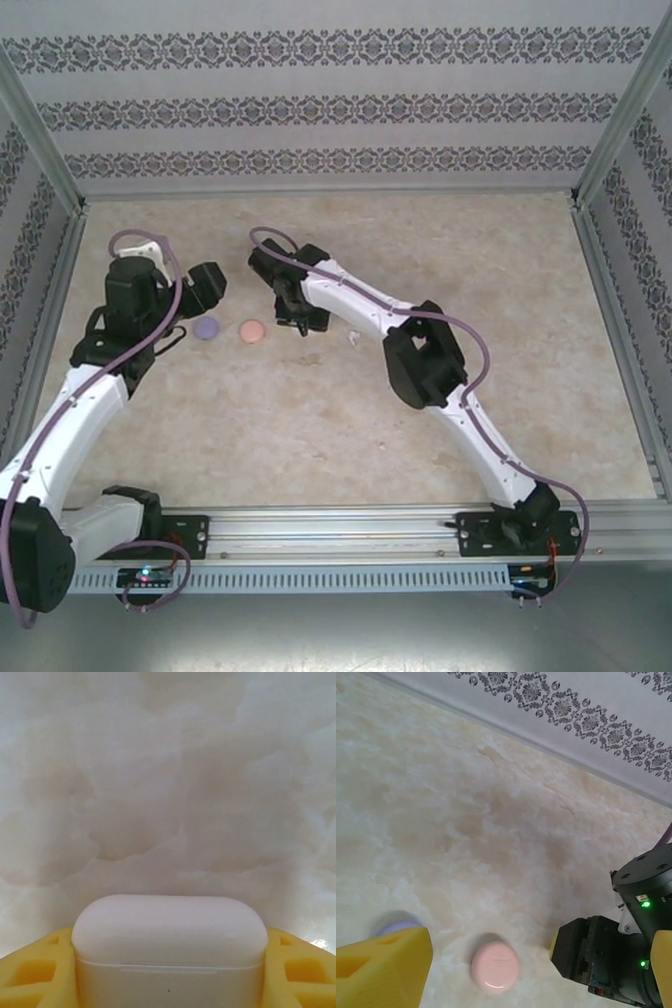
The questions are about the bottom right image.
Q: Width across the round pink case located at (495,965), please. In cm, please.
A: 4.9 cm
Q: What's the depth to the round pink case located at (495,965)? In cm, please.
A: 27.5 cm
